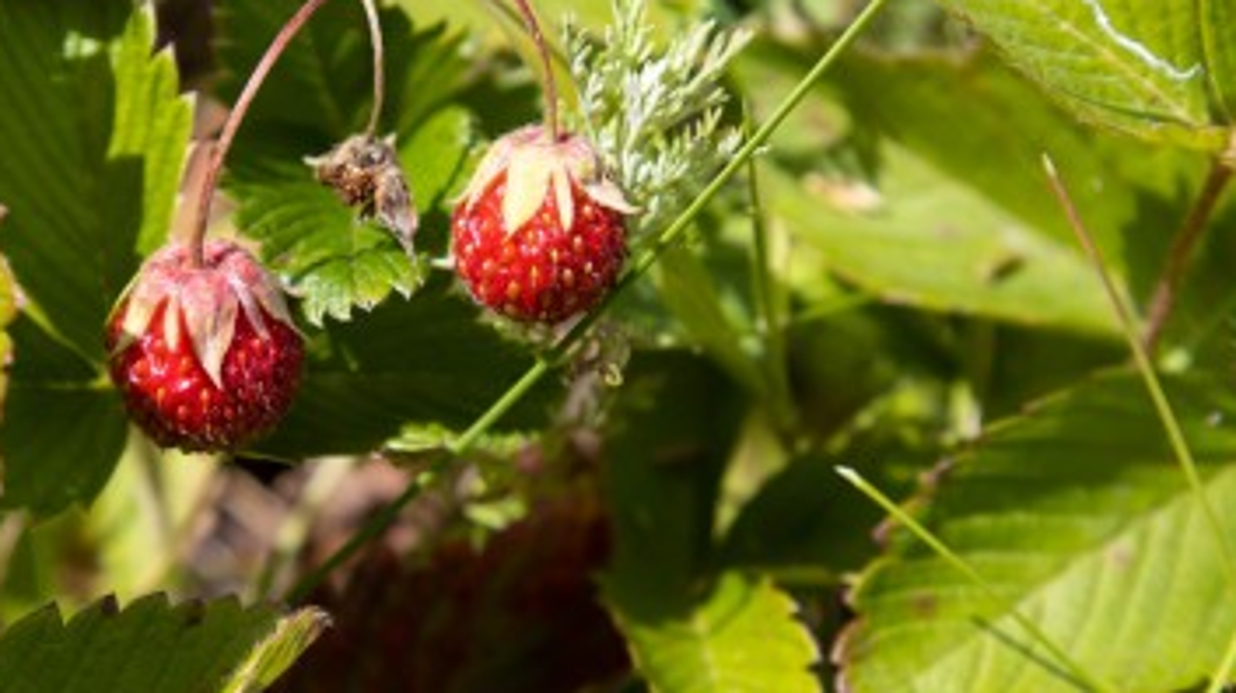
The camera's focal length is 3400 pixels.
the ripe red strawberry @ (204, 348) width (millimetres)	13
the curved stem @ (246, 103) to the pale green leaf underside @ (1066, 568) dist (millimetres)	66
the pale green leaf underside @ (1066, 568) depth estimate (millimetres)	237
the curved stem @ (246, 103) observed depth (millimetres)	221
